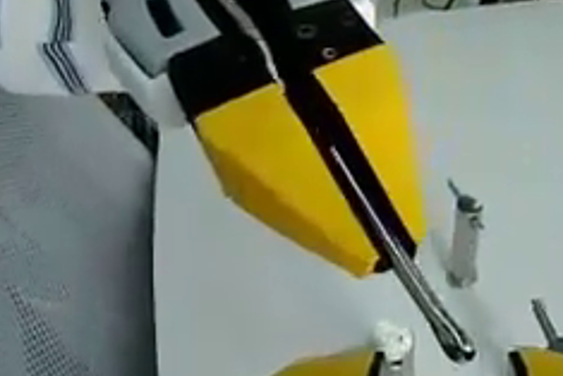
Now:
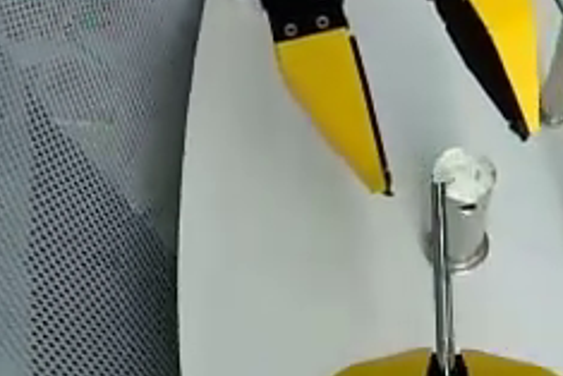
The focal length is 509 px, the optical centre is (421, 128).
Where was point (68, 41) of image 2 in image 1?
[39, 232]
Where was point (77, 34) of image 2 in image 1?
[47, 227]
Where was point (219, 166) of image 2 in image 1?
[185, 344]
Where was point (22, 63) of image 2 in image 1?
[3, 249]
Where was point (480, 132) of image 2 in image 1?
[402, 300]
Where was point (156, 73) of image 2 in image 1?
[118, 262]
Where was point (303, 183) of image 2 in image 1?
[259, 355]
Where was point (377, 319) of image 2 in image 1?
out of view
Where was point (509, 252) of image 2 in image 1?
out of view
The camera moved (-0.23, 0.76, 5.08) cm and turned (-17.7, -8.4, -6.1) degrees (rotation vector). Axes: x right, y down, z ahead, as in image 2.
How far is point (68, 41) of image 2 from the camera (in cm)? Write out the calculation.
Match in image 1: (39, 232)
Lens distortion: too large to triangulate
Depth ≈ 22.0 cm
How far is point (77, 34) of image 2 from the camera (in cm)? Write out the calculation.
Match in image 1: (47, 227)
Lens distortion: too large to triangulate
Depth ≈ 22.6 cm
